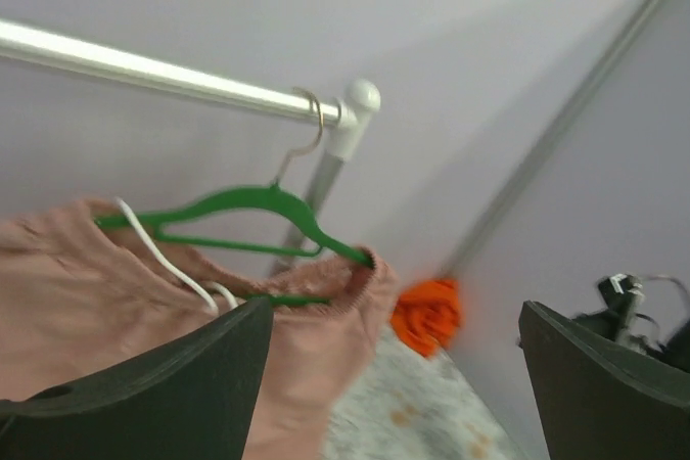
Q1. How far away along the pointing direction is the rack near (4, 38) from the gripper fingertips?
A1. 12.0 cm

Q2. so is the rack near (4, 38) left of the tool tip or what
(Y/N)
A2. Y

